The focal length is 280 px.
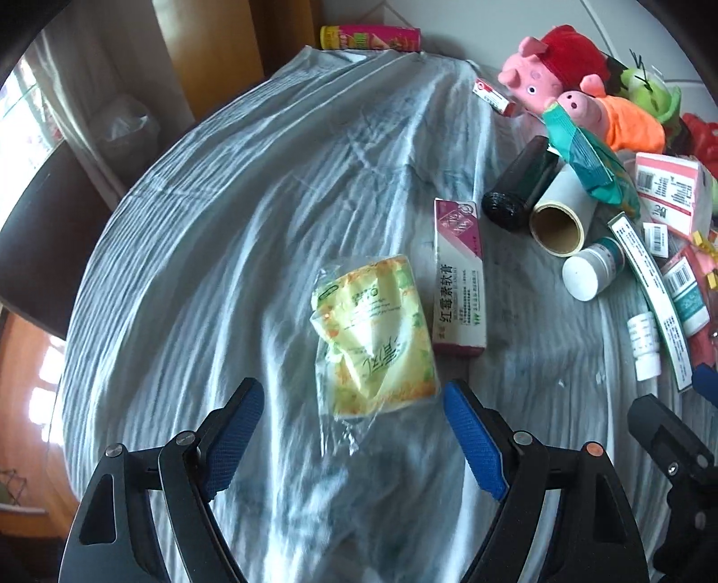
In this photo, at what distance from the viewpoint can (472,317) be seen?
0.13 metres

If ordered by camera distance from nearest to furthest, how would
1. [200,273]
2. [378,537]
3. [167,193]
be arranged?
[378,537] → [200,273] → [167,193]

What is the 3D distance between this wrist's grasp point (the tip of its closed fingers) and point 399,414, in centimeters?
3.0

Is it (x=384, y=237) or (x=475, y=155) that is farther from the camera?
(x=475, y=155)

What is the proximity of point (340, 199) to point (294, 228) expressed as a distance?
41mm

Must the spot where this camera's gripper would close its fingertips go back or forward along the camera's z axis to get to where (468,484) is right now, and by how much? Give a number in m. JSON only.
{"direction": "back", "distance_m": 0.023}

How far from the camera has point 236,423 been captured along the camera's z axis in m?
0.09

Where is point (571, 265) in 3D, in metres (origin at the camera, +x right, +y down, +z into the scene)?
(0.151, -0.028, 0.147)

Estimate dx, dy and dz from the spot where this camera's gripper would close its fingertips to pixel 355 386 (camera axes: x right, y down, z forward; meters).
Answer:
(0.001, 0.002, -0.007)

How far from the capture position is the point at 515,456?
6.4cm

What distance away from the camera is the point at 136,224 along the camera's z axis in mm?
200

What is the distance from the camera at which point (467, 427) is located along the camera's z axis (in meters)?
0.09

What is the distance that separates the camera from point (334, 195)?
0.635ft

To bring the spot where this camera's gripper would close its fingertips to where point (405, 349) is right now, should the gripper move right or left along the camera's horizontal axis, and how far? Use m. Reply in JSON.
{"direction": "right", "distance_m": 0.024}

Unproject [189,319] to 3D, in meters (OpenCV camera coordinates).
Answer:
(-0.104, 0.009, 0.155)

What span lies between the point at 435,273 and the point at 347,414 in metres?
0.09

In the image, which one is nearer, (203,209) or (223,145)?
(203,209)

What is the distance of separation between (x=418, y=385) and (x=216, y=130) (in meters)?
0.33

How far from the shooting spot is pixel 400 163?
206 millimetres

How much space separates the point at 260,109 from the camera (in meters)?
0.26

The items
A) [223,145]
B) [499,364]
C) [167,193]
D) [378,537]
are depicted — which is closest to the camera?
[378,537]

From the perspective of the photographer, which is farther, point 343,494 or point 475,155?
point 475,155

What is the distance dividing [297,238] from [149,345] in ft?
0.41

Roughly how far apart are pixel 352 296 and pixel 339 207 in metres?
0.09

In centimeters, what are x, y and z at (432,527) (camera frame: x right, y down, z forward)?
(3.9, 11.0, 10.1)

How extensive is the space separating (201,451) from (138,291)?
168 millimetres

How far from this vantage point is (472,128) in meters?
0.24
